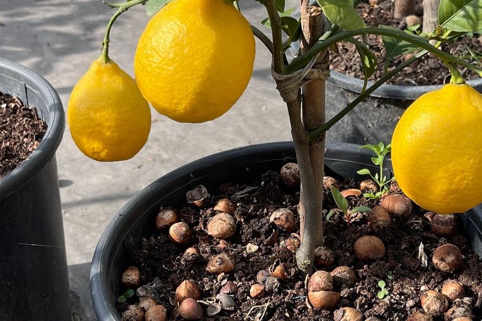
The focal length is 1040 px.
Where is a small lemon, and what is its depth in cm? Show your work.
Position in the image: (450, 149)
Opposite edges: (435, 211), (464, 85)
Size in the image = sqrt((464 - 435)^2 + (211 - 85)^2) = 129 px
Physical size: about 8.1 cm
Distance = focal length * physical size / size in the image = 1040 * 8.1 / 129 = 65.3 cm
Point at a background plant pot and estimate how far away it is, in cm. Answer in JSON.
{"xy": [401, 96], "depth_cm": 112.3}
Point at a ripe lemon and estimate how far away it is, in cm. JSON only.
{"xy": [194, 57], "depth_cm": 61.6}
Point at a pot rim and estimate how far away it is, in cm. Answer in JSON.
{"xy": [412, 89], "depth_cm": 112.2}
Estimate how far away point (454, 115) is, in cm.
64.6
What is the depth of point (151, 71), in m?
0.63
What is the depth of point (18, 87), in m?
1.09
